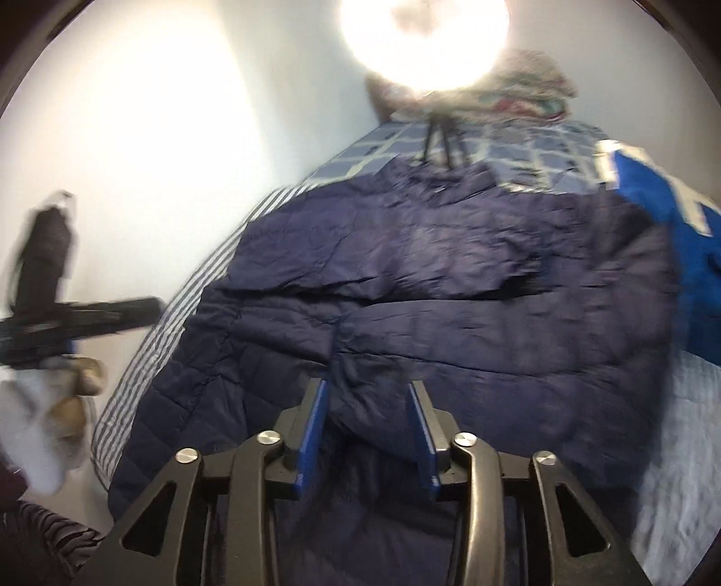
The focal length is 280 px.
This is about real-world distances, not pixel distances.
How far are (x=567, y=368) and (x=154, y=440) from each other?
1.310 ft

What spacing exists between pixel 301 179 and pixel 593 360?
2.333ft

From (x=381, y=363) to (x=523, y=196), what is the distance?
0.310 metres

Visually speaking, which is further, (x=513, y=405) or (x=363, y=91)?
(x=363, y=91)

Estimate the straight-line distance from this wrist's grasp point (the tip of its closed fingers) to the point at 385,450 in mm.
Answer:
71

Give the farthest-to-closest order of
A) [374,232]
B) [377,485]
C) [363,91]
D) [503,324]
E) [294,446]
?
[363,91] > [374,232] > [503,324] > [377,485] > [294,446]

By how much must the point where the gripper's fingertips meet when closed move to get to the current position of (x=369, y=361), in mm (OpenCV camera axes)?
(3, 0, 73)

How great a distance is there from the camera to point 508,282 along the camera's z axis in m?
0.228

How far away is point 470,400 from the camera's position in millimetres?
161

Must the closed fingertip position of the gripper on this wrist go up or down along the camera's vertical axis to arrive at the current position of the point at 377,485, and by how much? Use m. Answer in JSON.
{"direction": "down", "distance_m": 0.083}

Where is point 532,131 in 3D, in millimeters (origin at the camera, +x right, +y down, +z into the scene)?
(512, -544, 590)

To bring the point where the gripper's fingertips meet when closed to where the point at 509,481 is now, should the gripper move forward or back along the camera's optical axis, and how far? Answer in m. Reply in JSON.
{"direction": "back", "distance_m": 0.070}

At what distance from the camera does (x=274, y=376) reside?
0.732 feet

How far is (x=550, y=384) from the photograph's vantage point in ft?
0.500

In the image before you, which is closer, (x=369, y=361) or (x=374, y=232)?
(x=369, y=361)

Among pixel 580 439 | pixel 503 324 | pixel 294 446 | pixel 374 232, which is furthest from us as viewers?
pixel 374 232

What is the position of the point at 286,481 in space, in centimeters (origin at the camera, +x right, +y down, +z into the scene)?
(-2.0, 4.4, 6.0)

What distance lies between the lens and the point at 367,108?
2.618ft

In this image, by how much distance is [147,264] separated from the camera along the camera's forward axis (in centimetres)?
37.7

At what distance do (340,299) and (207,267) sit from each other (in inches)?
11.84

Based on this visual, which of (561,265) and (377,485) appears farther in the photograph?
(561,265)

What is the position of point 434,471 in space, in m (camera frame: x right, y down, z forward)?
(0.020, 0.045, 0.066)

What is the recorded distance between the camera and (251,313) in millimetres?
280

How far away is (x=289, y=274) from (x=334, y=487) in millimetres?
225

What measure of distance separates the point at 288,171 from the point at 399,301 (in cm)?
53.6

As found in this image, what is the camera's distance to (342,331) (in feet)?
0.749

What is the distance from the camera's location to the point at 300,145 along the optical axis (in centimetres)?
61.5
